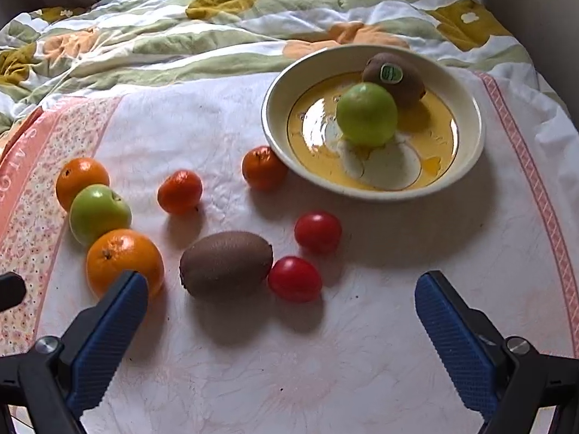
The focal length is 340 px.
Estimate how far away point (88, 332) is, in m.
0.073
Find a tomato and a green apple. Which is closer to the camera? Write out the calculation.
Tomato: pixel (294, 279), depth ≈ 20.8 cm
Green apple: pixel (367, 115), depth ≈ 25.2 cm
Comparison: 20.8 < 25.2
Answer: tomato
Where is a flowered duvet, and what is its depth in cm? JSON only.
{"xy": [225, 28], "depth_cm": 79.2}
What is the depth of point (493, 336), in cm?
6.9
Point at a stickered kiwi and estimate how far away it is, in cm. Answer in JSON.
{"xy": [394, 79], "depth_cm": 28.2}
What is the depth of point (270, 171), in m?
0.260
